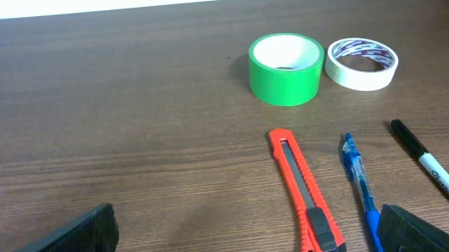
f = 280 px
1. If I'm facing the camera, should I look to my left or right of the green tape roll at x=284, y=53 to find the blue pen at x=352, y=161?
Left.
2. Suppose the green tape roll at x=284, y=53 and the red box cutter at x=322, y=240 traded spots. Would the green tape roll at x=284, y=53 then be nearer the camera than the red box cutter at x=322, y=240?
Yes.
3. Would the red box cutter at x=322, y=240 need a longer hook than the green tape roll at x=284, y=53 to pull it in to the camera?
No.
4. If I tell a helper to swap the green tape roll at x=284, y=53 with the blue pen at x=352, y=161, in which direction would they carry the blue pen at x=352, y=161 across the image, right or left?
Left.
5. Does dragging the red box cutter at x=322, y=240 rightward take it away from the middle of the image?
Yes.
